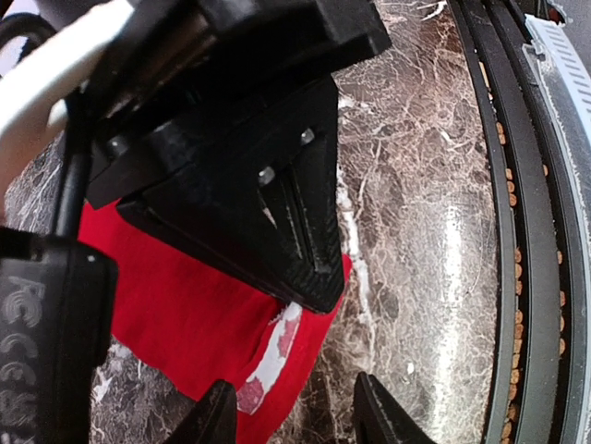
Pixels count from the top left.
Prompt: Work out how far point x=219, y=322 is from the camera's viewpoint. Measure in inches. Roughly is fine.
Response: 6 inches.

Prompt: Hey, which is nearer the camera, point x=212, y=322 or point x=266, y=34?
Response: Point x=266, y=34.

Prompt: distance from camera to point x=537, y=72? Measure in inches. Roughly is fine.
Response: 7 inches.

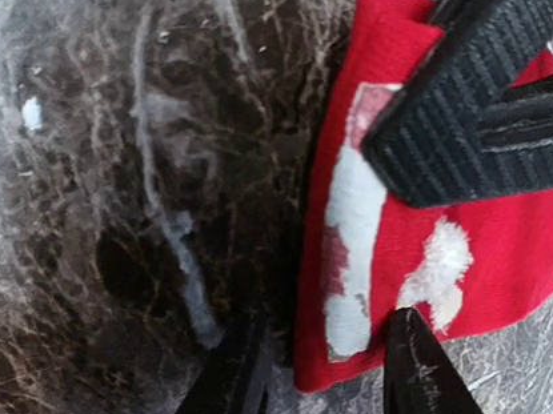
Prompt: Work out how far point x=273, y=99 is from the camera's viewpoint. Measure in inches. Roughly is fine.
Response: 3 inches.

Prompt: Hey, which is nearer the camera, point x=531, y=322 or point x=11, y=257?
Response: Point x=11, y=257.

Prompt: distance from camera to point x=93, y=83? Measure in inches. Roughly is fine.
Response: 3 inches.

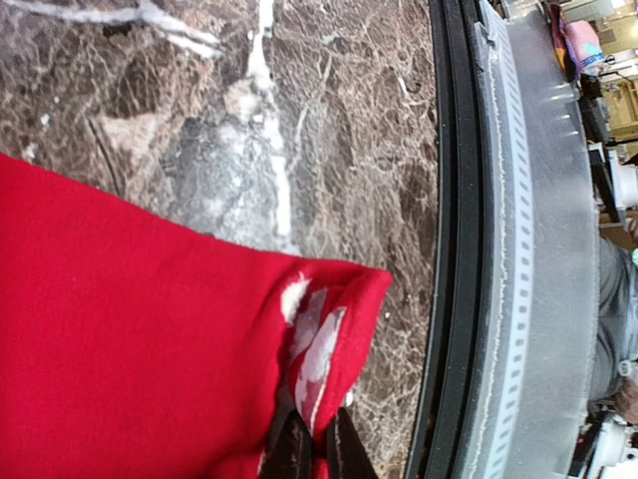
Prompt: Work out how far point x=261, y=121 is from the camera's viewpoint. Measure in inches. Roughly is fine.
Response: 4 inches.

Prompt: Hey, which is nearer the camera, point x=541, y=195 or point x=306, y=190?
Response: Point x=306, y=190.

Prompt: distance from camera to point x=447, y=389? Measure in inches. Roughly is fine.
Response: 6 inches.

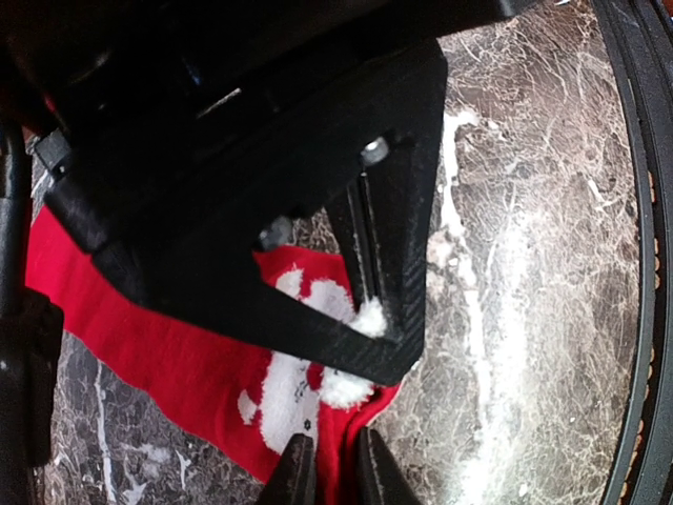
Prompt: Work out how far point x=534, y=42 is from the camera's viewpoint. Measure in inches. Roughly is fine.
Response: 6 inches.

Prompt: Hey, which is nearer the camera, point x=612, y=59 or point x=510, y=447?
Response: Point x=510, y=447.

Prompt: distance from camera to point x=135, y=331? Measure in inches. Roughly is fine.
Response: 5 inches.

